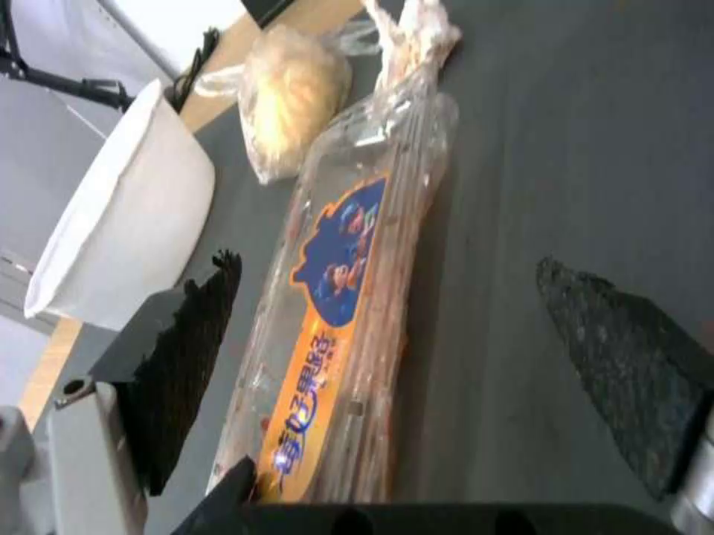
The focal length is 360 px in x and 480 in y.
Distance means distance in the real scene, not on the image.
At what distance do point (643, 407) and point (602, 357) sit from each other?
14 millimetres

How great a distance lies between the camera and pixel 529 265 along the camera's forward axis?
0.16 metres

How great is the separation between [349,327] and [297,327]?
0.106 feet

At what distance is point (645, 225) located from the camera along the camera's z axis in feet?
0.46

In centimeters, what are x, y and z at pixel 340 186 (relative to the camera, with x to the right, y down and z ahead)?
(-1.1, -3.6, 21.1)

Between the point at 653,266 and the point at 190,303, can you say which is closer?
the point at 190,303

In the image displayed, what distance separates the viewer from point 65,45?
2.591 feet

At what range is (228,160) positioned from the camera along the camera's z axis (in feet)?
1.38

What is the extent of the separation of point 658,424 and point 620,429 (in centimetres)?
1.2

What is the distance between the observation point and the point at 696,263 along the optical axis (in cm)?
12.5

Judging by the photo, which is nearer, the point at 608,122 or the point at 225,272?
the point at 225,272

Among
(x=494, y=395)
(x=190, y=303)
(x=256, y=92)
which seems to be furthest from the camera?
(x=256, y=92)

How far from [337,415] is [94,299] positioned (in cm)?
31.1

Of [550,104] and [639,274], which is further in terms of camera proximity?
[550,104]

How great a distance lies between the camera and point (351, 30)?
337mm

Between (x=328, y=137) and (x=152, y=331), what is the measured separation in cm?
17.7

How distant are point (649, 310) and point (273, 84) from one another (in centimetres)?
25.8

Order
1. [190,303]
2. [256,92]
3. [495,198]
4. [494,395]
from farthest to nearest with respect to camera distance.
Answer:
[256,92], [495,198], [494,395], [190,303]

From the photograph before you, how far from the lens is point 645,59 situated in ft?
0.54

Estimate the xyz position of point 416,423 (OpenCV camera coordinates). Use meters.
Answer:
(0.027, 0.053, 0.166)

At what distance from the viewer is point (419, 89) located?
209mm

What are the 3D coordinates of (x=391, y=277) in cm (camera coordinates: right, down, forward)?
(1.5, 0.3, 16.8)

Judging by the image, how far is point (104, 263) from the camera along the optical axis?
327mm
